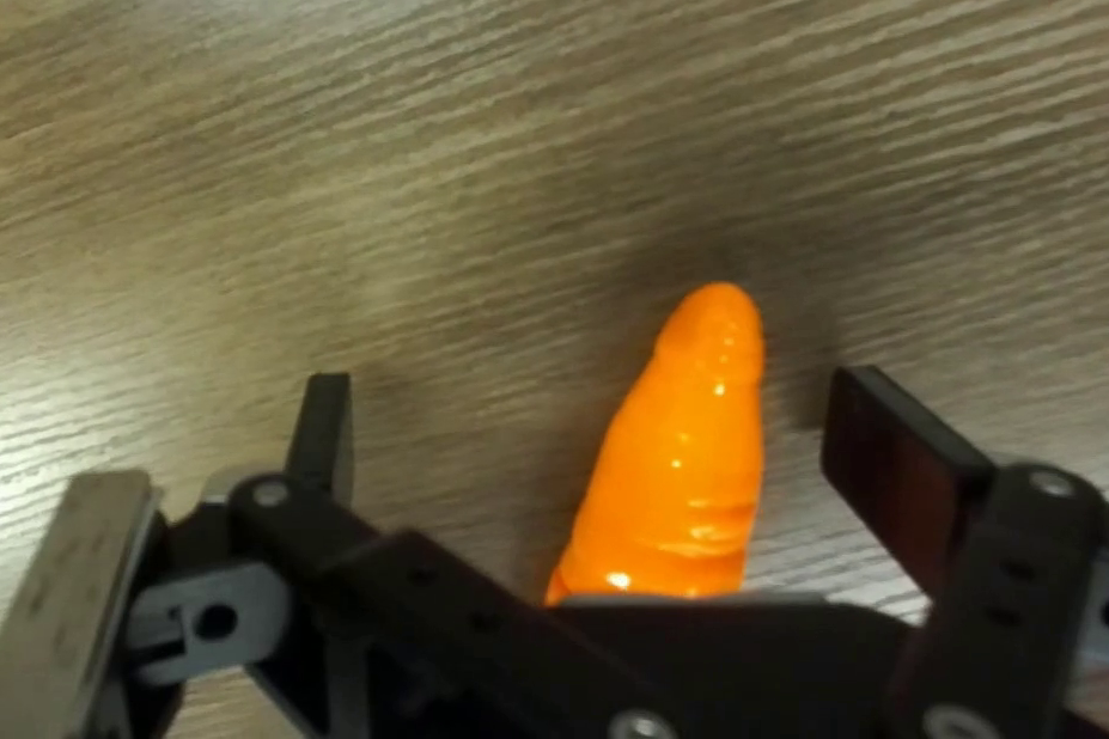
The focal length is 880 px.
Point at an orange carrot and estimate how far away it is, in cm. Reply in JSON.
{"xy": [682, 464], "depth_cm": 15.1}
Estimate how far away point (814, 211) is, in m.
0.157
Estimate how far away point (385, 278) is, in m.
0.171
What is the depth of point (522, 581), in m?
0.188
